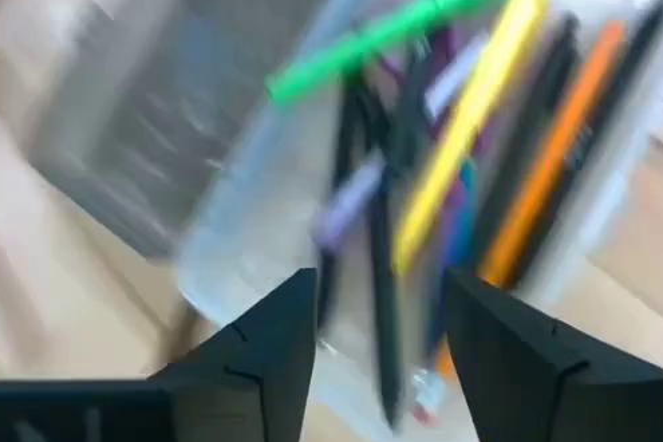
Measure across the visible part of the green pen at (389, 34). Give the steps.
True size: about 1.4 cm
Endpoints: (381, 15), (395, 45)
Size in pixels = sqrt((395 - 381)^2 + (45 - 15)^2) = 33 px
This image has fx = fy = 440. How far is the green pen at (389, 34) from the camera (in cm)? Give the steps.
Distance = focal length * true size / size in pixels = 440 * 1.4 / 33 = 18.7 cm
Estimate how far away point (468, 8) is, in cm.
17.8
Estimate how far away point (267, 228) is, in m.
0.220
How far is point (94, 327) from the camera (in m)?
0.249
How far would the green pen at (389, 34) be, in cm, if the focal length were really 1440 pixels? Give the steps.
Distance = focal length * true size / size in pixels = 1440 * 1.4 / 33 = 61.1 cm
